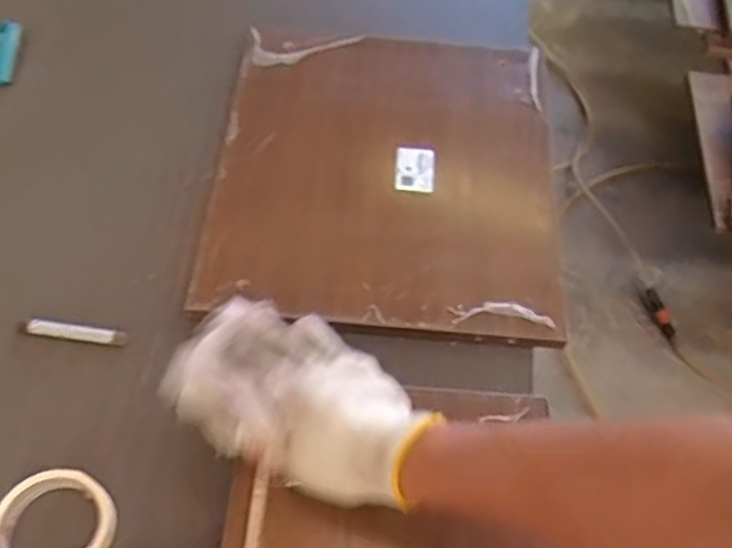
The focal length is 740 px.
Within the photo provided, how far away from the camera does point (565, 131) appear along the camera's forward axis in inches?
68.02

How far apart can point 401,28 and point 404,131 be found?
0.55 m

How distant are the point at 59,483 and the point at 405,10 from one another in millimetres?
978

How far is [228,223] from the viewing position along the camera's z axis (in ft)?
2.47

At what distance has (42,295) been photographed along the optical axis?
0.71 metres

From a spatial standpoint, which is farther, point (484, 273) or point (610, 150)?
point (610, 150)

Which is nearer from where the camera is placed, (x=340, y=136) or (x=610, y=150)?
(x=340, y=136)

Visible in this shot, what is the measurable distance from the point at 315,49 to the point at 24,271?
0.42 m

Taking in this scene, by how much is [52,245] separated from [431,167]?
398 millimetres

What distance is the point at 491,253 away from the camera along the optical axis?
75.9 cm

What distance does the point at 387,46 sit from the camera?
891mm

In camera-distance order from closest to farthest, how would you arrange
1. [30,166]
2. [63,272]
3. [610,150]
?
[63,272]
[30,166]
[610,150]

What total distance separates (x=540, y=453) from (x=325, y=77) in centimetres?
56.8

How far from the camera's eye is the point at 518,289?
0.73 m

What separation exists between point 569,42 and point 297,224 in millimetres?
1290

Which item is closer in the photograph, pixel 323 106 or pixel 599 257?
pixel 323 106

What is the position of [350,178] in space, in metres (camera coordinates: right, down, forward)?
(-0.017, -0.102, 0.789)

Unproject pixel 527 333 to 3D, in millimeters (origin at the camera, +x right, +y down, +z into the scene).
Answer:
(154, 57, 705)

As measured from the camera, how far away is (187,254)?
2.408ft

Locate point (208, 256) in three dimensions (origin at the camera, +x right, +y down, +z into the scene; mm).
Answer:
(-157, -17, 734)

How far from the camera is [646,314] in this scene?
1460 mm

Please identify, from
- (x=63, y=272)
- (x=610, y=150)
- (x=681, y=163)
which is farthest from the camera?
(x=610, y=150)

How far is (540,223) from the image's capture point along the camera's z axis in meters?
0.77
